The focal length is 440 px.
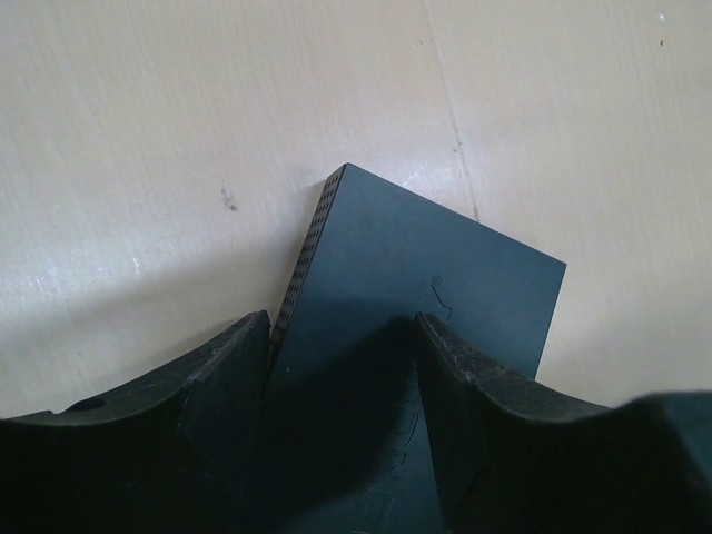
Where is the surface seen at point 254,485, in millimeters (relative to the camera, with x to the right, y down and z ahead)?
(-32, 66, 134)

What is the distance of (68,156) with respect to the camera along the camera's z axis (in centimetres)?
13.9

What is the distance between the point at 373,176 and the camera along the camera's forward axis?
14.5 centimetres

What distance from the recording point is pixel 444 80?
183 mm

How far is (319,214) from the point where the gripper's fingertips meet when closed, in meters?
0.038

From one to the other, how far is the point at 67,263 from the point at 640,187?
0.831ft

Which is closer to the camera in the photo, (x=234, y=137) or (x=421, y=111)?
(x=234, y=137)

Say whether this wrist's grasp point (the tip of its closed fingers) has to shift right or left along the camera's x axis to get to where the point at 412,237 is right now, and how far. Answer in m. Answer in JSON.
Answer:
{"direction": "right", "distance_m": 0.024}

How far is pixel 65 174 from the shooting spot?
139 mm

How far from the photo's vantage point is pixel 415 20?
0.587 ft

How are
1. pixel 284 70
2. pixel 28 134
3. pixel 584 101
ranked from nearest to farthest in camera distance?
pixel 28 134, pixel 284 70, pixel 584 101

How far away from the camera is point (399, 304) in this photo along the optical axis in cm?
14.6

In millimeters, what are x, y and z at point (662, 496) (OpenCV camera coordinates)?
(24, 18, 34)

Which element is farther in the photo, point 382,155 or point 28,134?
point 382,155

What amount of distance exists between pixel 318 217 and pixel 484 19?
121 mm

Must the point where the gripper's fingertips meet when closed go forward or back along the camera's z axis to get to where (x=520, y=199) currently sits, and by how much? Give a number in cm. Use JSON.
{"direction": "forward", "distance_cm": 4.6}

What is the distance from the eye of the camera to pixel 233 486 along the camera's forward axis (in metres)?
0.106

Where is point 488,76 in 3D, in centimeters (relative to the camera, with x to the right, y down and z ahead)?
(5.7, -8.7, 19.0)

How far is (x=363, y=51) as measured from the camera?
172 mm

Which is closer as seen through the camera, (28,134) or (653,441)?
(653,441)

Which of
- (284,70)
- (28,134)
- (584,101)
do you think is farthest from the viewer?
(584,101)

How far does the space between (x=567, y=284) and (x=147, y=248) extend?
0.590 ft

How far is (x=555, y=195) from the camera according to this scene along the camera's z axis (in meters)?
0.202

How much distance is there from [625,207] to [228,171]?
0.190 metres

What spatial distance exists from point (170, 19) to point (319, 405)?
141 millimetres

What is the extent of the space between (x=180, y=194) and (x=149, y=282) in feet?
0.105

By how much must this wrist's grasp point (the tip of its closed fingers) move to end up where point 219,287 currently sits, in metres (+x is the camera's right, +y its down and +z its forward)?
(-0.044, -0.011, 0.005)
